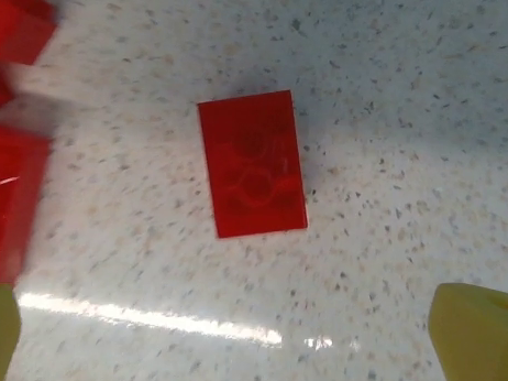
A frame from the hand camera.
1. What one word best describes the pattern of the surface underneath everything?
speckled
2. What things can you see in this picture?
red blocky objects, yellow gripper tips
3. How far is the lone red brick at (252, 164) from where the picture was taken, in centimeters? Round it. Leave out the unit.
15
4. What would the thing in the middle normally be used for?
It looks like a toy building block, which is normally used for stacking and building things.
